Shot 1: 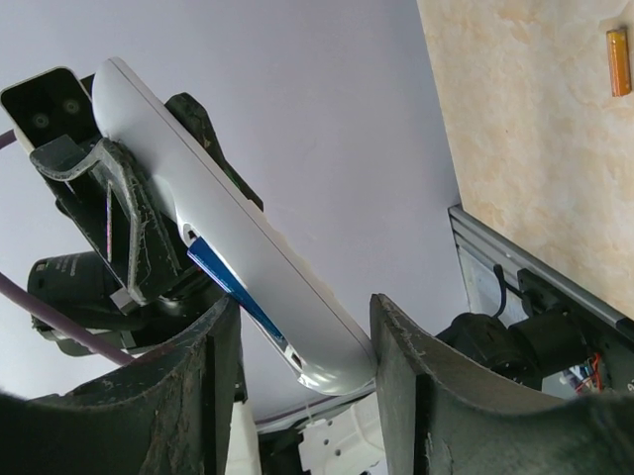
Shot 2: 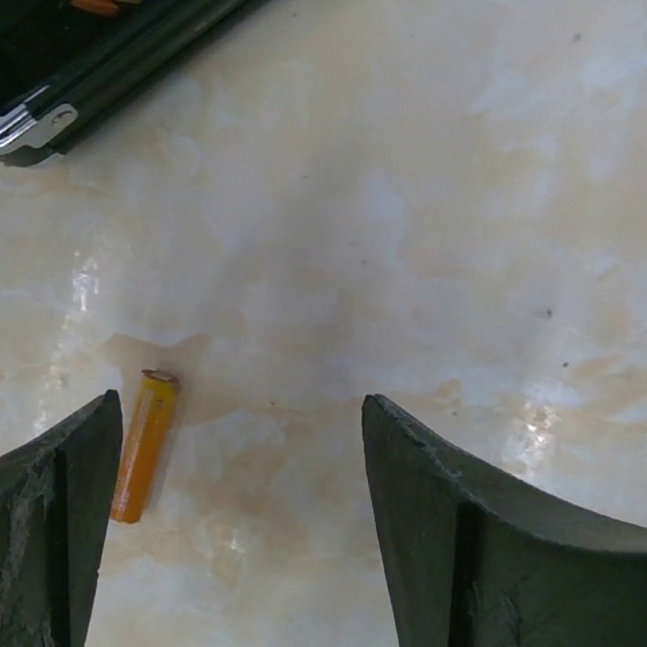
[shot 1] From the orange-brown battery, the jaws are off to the left as seen in the photo.
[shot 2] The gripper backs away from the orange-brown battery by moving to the right.
